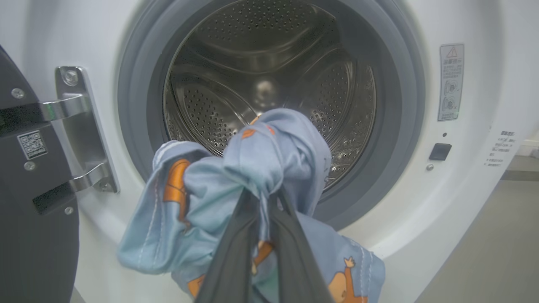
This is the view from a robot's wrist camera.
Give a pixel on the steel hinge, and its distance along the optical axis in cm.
79,130, 20.3 cm
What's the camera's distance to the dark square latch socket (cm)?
24.9 cm.
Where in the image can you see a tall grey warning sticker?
451,82
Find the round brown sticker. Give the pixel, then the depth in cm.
No round brown sticker visible.
